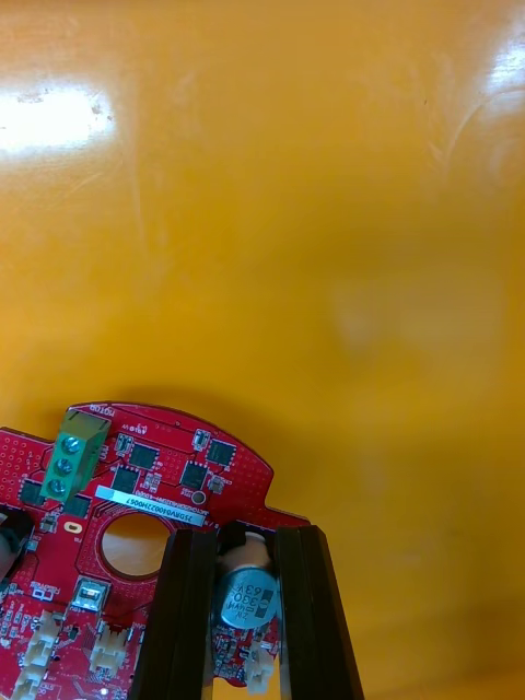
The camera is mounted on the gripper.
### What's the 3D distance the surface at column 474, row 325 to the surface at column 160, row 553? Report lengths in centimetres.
12.0

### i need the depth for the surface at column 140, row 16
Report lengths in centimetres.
9.5

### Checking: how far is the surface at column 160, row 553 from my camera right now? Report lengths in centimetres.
13.4

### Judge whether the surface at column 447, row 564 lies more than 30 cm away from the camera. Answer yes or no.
no

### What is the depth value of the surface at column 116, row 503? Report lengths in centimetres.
10.8

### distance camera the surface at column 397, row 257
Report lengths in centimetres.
12.0

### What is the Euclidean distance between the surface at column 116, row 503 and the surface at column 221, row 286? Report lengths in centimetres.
6.2

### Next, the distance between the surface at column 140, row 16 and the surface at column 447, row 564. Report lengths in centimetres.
19.7

